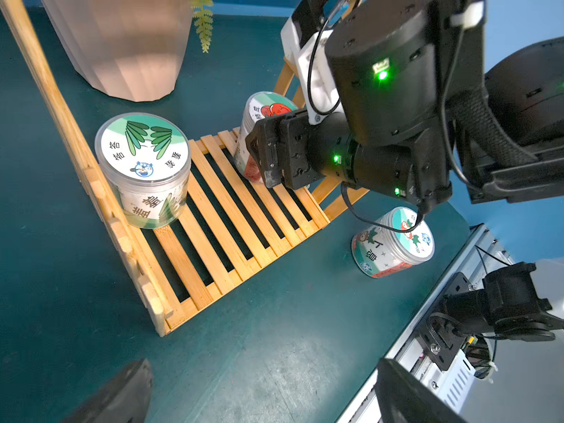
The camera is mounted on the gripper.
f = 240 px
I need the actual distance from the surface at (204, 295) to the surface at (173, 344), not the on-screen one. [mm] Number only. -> 56
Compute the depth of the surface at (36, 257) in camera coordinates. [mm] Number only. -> 223
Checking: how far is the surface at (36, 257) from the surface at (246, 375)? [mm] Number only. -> 255
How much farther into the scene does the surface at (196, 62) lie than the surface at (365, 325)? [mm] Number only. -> 91
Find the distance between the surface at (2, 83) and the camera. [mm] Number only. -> 285
